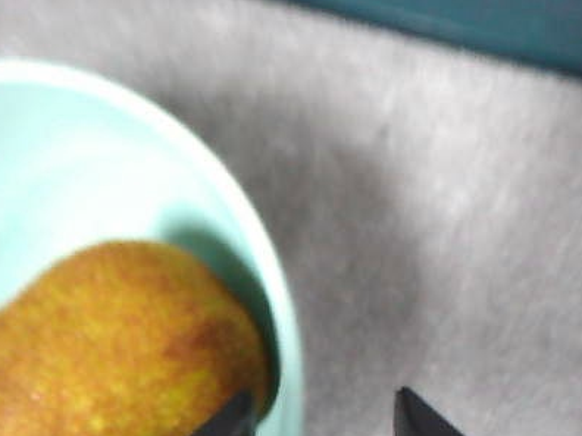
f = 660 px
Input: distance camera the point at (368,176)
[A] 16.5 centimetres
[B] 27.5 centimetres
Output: [A] 16.5 centimetres
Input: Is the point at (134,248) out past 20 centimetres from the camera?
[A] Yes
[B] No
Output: [B] No
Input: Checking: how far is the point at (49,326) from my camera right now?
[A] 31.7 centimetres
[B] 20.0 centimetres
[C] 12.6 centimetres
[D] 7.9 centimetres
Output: [C] 12.6 centimetres
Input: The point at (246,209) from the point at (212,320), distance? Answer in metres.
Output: 0.022 metres
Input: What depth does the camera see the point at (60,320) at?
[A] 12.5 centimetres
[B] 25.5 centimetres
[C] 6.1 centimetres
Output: [A] 12.5 centimetres
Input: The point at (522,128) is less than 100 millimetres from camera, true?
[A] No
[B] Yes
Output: [A] No
